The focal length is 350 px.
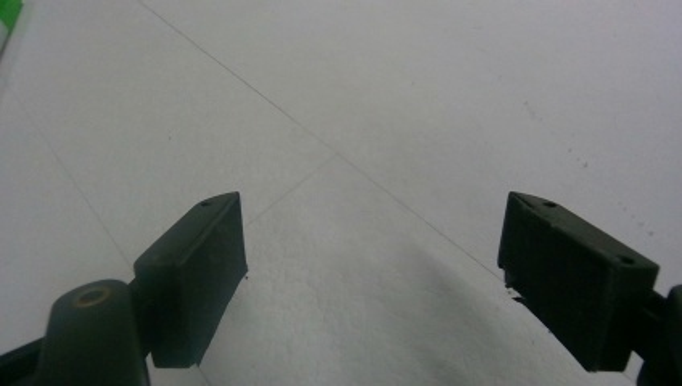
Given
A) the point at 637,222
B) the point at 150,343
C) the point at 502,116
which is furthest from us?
the point at 502,116

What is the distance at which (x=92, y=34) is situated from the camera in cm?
21.6

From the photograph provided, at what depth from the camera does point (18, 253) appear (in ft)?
0.45

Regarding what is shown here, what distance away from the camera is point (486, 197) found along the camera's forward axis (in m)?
0.15

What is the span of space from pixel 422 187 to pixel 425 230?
21mm

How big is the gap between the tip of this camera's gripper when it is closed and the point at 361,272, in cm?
2.9

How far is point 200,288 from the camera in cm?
7.0

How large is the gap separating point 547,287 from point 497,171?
0.08m

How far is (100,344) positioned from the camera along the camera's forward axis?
0.05m

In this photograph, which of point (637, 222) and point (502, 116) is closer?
point (637, 222)

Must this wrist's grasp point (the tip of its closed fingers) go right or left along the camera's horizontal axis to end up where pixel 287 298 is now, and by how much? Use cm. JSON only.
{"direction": "left", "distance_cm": 2.8}

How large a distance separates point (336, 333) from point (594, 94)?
0.17m

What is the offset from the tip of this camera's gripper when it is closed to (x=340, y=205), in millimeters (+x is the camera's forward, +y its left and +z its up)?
(33, 9, 1)

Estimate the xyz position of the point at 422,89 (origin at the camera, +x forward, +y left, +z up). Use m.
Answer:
(0.182, -0.043, 0.054)

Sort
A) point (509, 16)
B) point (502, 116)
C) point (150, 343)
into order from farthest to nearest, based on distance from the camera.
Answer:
1. point (509, 16)
2. point (502, 116)
3. point (150, 343)

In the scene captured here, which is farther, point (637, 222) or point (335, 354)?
point (637, 222)

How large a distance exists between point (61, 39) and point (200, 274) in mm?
232

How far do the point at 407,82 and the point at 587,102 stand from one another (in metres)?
0.09

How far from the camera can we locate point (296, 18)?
0.721ft

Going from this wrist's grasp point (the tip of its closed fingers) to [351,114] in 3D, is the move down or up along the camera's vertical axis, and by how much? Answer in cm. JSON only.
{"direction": "up", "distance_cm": 4.5}

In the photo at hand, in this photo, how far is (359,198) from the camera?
14.7cm

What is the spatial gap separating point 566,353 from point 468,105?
115 mm

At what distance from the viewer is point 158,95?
184 mm

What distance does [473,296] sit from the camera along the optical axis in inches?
4.88

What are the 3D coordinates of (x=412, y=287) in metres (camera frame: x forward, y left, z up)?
(0.126, -0.026, -0.034)

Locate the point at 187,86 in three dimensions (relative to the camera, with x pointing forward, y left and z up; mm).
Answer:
(187, 82, 57)
